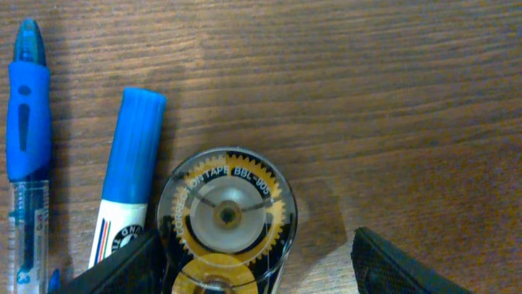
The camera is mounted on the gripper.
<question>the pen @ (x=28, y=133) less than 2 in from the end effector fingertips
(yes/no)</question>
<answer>No</answer>
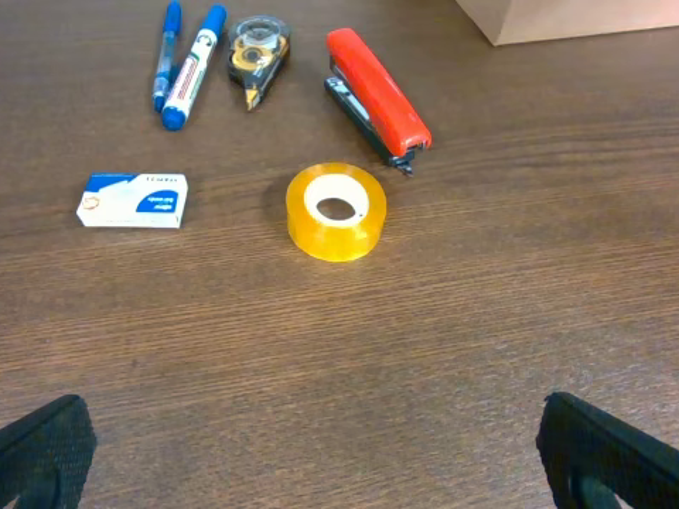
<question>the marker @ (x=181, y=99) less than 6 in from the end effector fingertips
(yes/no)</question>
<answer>No</answer>
